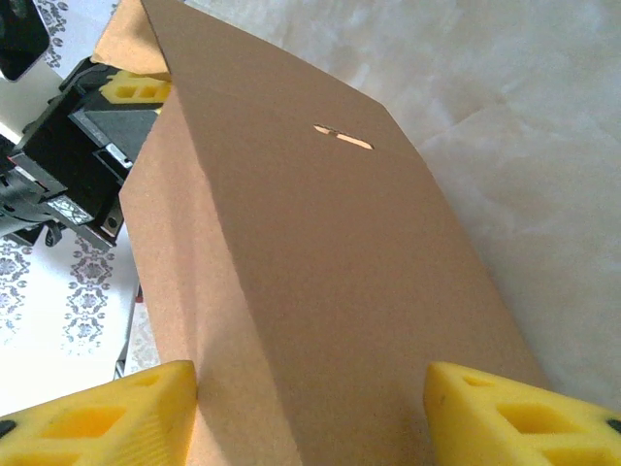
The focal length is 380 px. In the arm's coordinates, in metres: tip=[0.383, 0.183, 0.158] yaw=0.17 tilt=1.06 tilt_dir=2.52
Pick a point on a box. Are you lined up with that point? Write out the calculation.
Box: at (310, 272)
Where the gripper would land if it went straight down: (313, 381)
Error right in the picture ≈ 0.000 m
Error up in the picture ≈ 0.027 m
Picture right, in the arm's axes = (cos(yaw), sin(yaw)) = (cos(0.17), sin(0.17)) = (0.986, 0.169)
Picture up, in the arm's axes = (-sin(yaw), cos(yaw)) = (-0.169, 0.986)
Move = error right × picture right + error up × picture up = 0.000 × (0.986, 0.169) + 0.027 × (-0.169, 0.986) = (-0.005, 0.027) m
New position = tip + move = (0.383, 0.183) + (-0.005, 0.027) = (0.378, 0.210) m
Distance to move = √((-0.005)² + 0.027²) = 0.027 m
Lined up (within 0.02 m)? 0.027 ≥ 0.02, so no
